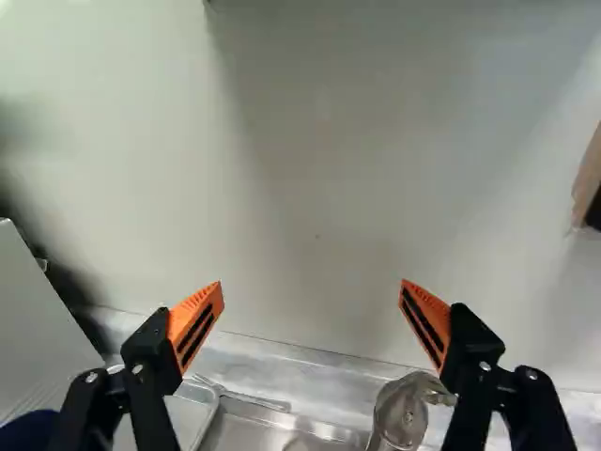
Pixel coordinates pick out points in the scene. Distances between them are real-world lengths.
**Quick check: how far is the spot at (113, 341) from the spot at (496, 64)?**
about 67.2 centimeters

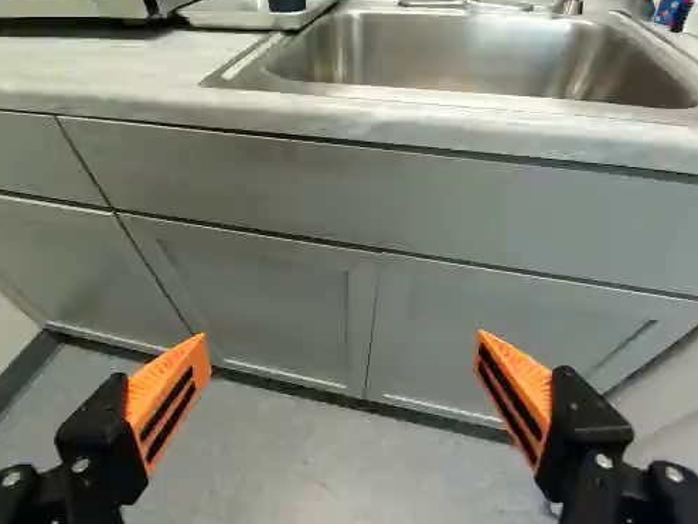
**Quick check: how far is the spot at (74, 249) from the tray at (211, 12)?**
about 53.2 centimeters

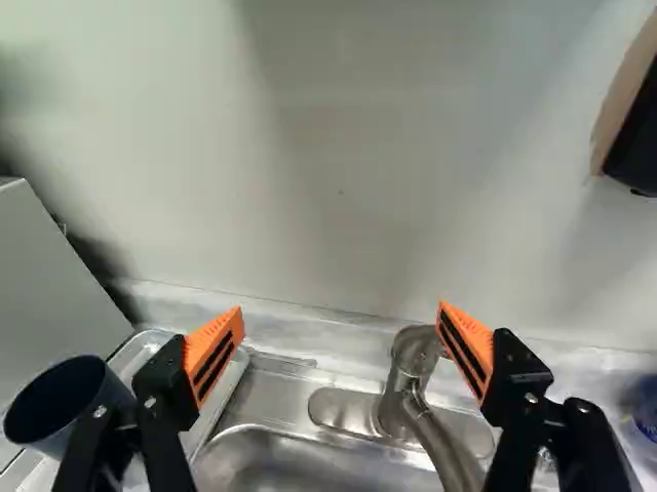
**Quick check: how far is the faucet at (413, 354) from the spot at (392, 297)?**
about 12.6 centimeters

